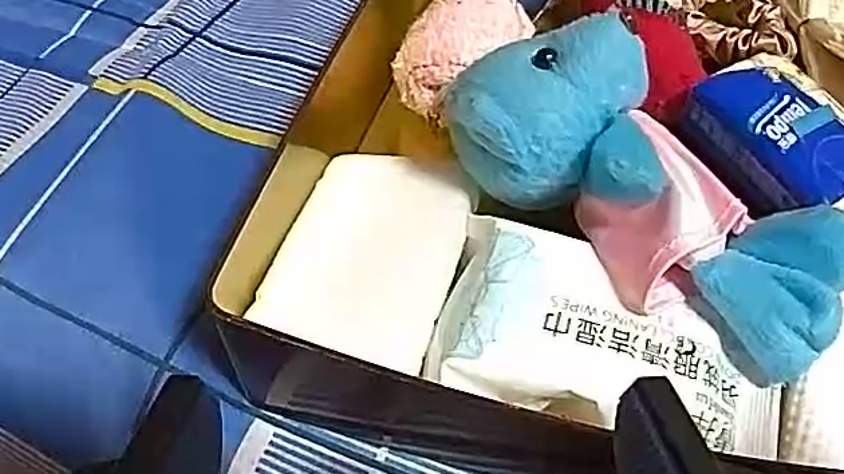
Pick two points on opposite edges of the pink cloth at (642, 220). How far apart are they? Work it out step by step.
Physical size ≈ 4.5 cm
Endpoints: (604, 267), (695, 159)
Apparent size = √((695 − 604)² + (267 − 159)²) = 141 px
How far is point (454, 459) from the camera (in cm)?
24.0
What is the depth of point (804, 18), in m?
0.339
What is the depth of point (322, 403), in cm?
23.7
